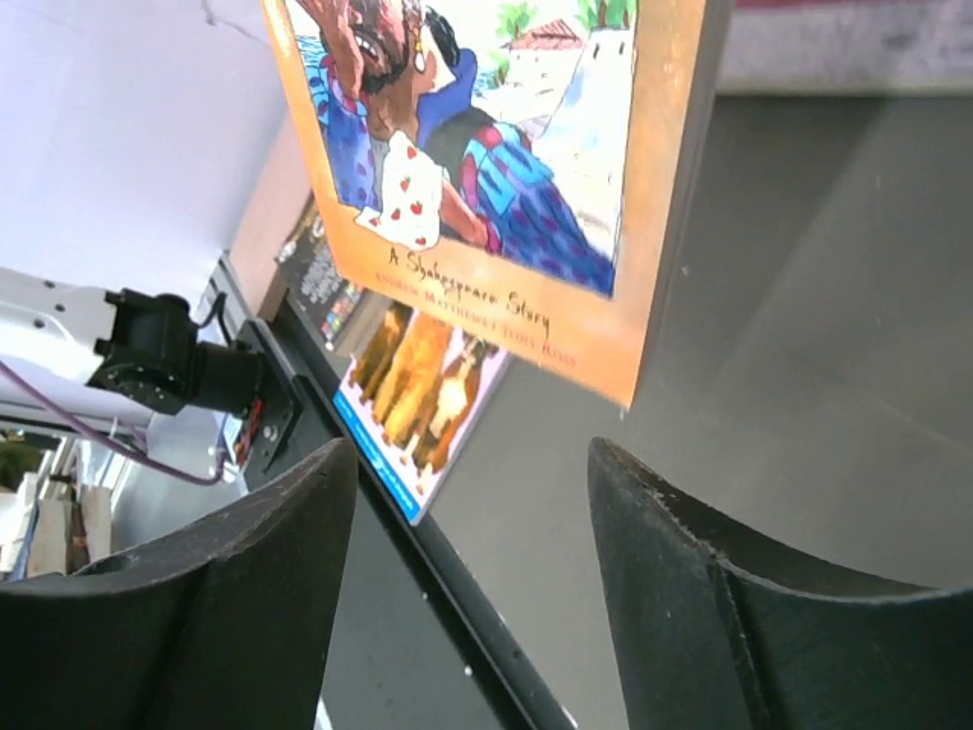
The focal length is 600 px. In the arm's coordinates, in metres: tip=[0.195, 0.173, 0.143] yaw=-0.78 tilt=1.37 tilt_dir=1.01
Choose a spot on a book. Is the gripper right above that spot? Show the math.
Book: at (502, 171)
Going straight down, the gripper lands at: (713, 514)
Error right in the image: about 0.019 m, ignoring height (the point only appears left of the landing spot because of the viewpoint)
Error up in the image: about 0.072 m
Image right, in the arm's axes = (cos(yaw), sin(yaw)) = (cos(-0.78), sin(-0.78)) = (0.711, -0.703)
Image up, in the arm's axes = (-sin(yaw), cos(yaw)) = (0.703, 0.711)
Move = error right * image right + error up * image up = 0.019 * (0.711, -0.703) + 0.072 * (0.703, 0.711) = (0.064, 0.038) m
New position = tip + move = (0.195, 0.173) + (0.064, 0.038) = (0.259, 0.211) m
Length of the move = sqrt(0.064^2 + 0.038^2) = 0.074 m
Lined up (within 0.02 m)? 0.074 >= 0.02, so no
